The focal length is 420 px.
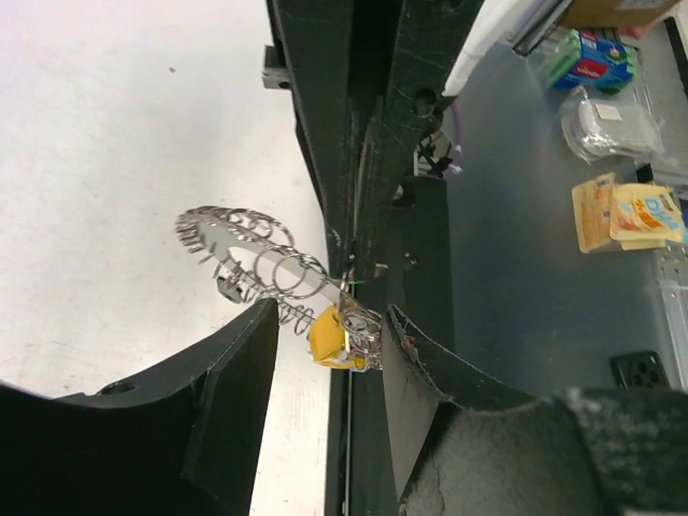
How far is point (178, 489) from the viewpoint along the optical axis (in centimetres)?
6.9

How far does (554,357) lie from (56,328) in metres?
0.609

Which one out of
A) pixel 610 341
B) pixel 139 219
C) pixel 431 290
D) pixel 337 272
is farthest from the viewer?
pixel 610 341

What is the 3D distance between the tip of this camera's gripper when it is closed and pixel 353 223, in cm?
3.8

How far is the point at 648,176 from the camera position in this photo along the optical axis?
2.322 feet

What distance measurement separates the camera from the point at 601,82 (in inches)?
27.81

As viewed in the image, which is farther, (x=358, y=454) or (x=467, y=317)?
(x=467, y=317)

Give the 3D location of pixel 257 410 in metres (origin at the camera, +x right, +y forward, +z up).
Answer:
(-0.024, 0.119, -0.042)

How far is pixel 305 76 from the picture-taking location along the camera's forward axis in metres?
0.129

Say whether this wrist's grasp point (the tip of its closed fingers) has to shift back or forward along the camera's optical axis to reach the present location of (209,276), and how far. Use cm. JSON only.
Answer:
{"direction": "forward", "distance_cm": 34.3}

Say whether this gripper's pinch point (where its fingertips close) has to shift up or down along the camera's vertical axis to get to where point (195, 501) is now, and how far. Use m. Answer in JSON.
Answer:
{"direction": "down", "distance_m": 0.026}

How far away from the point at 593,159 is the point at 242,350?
2.494 ft

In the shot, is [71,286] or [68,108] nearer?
[71,286]

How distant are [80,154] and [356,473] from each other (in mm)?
490

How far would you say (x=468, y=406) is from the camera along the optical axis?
6.4 cm

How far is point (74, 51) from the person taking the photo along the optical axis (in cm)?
53.7

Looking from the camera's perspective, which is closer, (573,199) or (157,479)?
(157,479)

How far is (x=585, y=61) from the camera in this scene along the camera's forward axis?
682mm

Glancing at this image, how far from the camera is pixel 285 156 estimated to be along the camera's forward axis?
56.7 centimetres

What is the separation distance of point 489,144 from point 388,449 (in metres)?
0.478

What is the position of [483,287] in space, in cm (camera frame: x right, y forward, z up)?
(19.5, 58.4, -3.4)

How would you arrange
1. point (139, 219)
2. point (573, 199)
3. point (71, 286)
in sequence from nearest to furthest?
point (71, 286) < point (139, 219) < point (573, 199)

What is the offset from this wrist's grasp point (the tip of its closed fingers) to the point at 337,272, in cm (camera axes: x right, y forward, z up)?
(0.3, 2.8, 1.3)

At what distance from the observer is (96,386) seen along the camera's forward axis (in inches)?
16.91

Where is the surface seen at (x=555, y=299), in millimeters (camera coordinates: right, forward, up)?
(308, 607, -53)

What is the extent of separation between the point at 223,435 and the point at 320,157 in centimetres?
9.7

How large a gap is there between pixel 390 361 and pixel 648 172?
80.2cm
